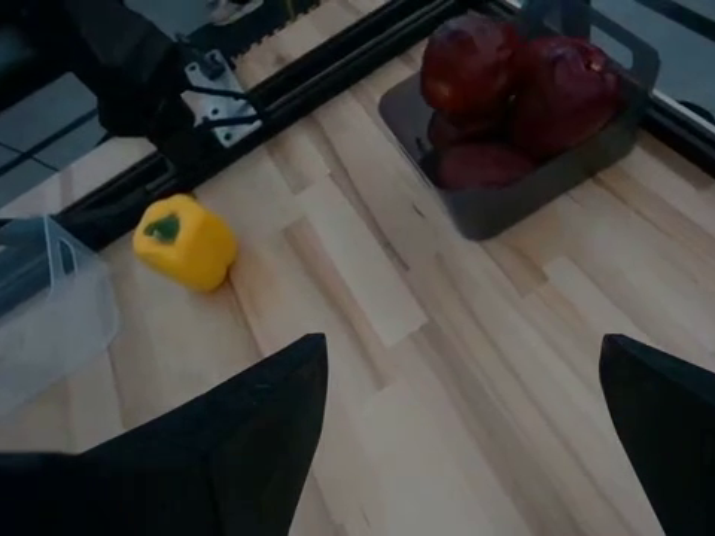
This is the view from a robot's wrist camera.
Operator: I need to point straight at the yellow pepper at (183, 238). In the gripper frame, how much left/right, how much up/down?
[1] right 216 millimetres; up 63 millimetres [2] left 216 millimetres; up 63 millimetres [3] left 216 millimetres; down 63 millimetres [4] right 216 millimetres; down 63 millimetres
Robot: 3
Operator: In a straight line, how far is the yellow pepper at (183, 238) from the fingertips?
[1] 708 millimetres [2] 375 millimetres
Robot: 2
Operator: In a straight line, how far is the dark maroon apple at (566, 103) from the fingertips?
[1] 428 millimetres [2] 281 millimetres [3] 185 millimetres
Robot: 2
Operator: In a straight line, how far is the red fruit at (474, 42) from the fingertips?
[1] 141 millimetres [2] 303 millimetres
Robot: 2
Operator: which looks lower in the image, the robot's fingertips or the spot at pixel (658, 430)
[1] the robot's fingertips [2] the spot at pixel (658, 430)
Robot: 2
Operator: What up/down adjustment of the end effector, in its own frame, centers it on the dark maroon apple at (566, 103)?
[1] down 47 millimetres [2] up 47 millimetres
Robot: 2
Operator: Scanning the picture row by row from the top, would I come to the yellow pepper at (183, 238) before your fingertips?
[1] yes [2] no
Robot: 1
